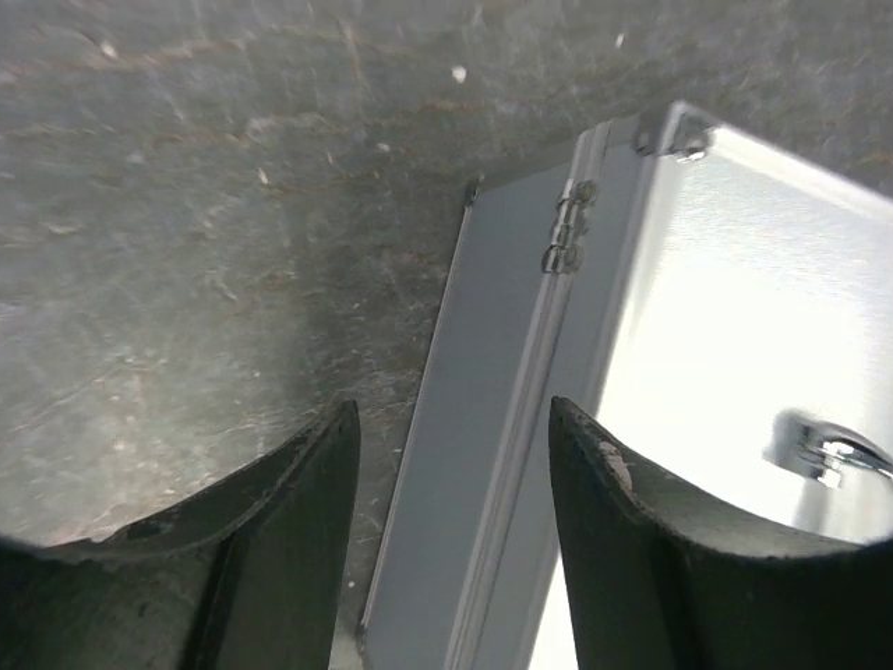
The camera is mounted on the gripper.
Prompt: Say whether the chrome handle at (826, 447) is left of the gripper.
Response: nope

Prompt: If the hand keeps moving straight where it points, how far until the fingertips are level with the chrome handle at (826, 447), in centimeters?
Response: About 0.8 cm, forward only.

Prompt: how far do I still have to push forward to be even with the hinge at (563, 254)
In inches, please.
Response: Looks like 2.6 in.

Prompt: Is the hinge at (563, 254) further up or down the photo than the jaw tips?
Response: In the photo, the hinge at (563, 254) appears further up.

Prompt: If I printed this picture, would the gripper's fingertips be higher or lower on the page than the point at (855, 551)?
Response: In the picture, the gripper's fingertips appear higher than the point at (855, 551).

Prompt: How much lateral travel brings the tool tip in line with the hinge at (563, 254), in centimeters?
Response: About 3.6 cm to the right.

